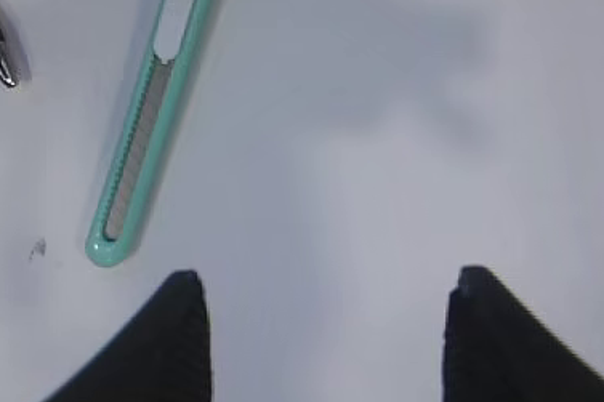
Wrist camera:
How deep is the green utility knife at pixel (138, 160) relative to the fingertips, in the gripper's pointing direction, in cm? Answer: around 15 cm
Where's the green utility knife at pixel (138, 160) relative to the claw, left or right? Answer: left
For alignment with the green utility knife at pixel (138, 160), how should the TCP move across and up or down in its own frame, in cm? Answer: 6 cm to the left, 5 cm down
